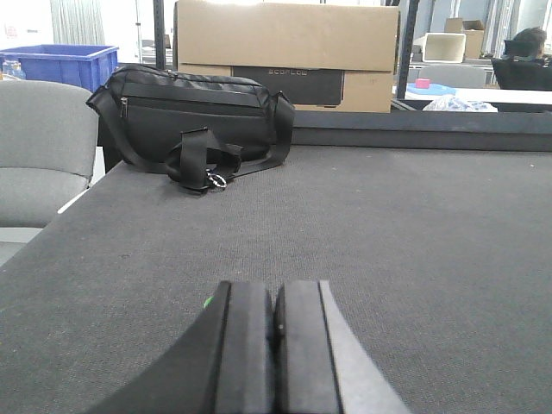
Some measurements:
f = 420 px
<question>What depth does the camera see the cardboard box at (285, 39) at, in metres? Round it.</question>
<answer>Approximately 0.86 m.</answer>
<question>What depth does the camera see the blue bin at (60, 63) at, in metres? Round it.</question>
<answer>Approximately 1.30 m.</answer>
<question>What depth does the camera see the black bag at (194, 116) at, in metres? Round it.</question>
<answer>Approximately 0.74 m.</answer>
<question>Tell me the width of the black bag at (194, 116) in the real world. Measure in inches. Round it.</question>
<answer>I'd estimate 13 in.</answer>
